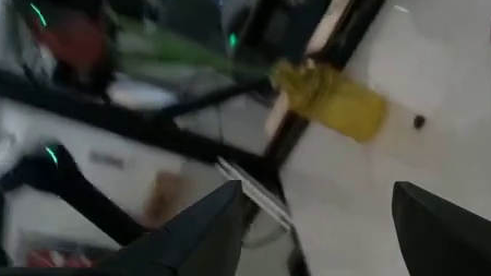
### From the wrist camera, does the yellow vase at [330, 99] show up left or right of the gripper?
right

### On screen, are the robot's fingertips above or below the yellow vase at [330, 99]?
below

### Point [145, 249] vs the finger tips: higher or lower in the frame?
lower

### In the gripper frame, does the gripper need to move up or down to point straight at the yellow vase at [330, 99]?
down

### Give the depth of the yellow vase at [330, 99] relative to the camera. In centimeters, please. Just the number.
36

